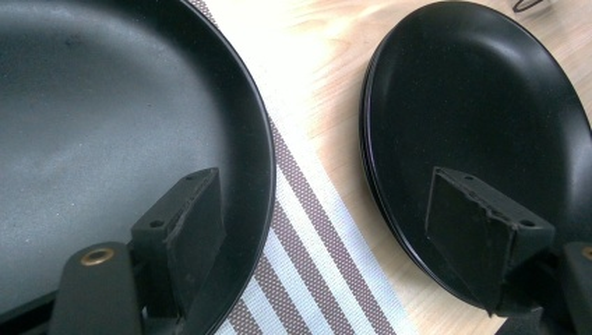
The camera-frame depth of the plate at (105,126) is 15.2 cm.
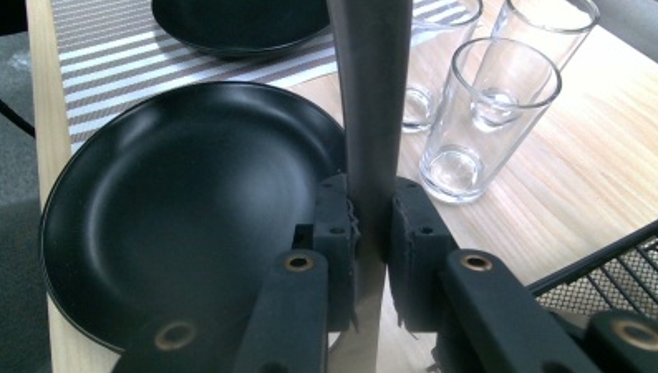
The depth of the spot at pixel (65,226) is 23.7 cm.
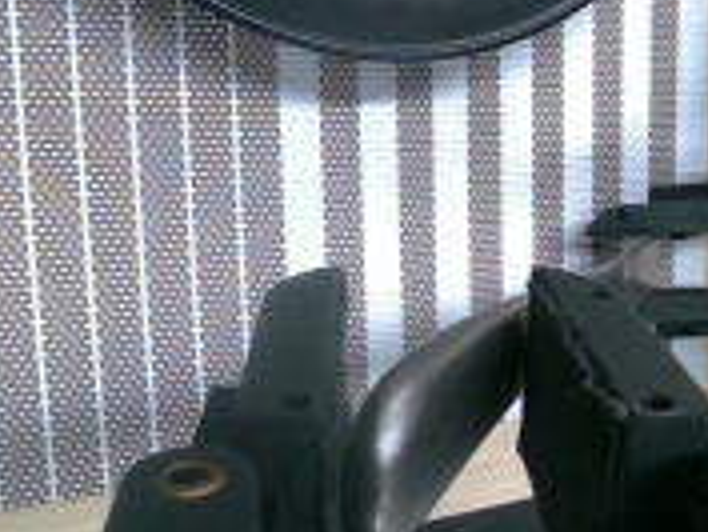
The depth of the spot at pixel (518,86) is 25.7 cm.
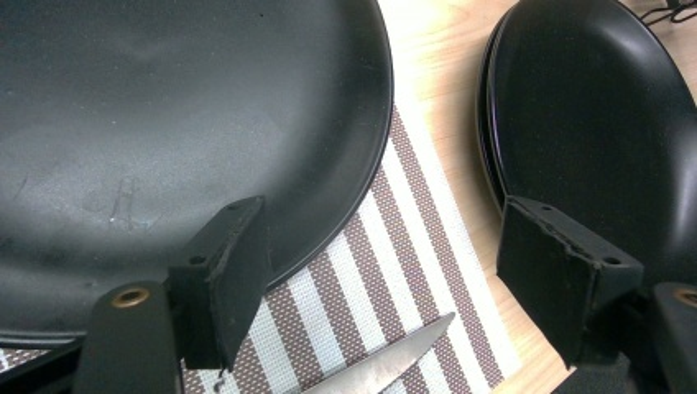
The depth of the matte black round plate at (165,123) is 14.2 cm.
